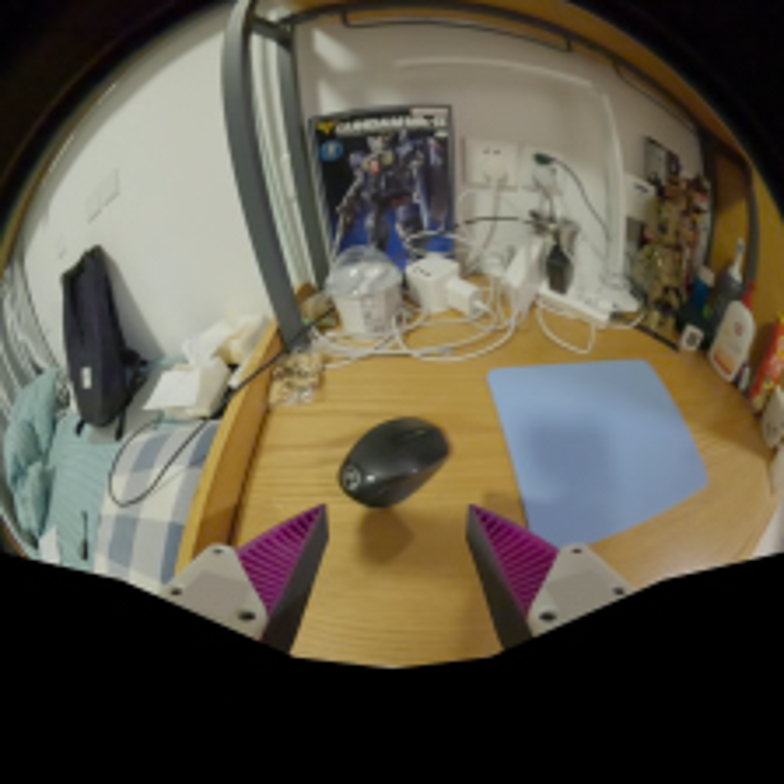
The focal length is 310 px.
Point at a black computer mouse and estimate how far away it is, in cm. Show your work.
Position in the image: (393, 460)
Edge pixels: (355, 498), (430, 423)
Size in the image = √((430 - 355)² + (498 - 423)²) = 106 px
True size ≈ 8.9 cm
Depth = focal length × true size / size in the image = 310 × 8.9 / 106 = 26.0 cm
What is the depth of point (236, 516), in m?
0.249
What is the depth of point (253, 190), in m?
0.236
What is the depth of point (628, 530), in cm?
19.0
